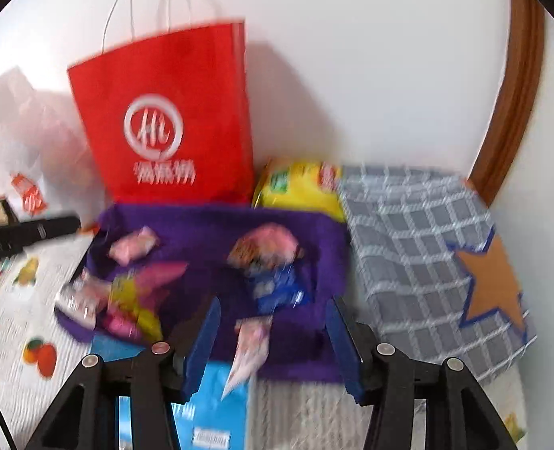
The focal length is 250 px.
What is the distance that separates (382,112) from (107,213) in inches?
18.12

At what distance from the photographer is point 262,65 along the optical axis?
0.991ft

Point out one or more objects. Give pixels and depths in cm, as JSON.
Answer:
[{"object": "yellow chip bag", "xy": [300, 188], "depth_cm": 35.1}, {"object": "grey checked box", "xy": [421, 254], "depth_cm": 28.4}]

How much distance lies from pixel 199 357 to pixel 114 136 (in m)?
0.311

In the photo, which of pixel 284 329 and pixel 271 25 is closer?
pixel 284 329

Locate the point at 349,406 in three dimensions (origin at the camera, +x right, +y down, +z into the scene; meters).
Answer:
(0.070, 0.171, 0.181)

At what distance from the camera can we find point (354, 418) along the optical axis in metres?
0.172

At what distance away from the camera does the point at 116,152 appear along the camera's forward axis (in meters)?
0.278

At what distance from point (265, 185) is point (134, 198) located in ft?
0.666

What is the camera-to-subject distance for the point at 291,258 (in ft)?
0.852

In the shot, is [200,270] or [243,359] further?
[200,270]

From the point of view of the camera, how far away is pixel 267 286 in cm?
26.1

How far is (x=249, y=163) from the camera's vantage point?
0.340m

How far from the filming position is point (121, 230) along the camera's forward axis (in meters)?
0.326

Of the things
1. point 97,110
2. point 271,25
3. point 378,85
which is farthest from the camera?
point 378,85

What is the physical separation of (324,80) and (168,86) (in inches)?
8.63

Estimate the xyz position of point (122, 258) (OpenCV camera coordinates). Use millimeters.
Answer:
(-198, 41, 272)

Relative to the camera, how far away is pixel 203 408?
134 millimetres
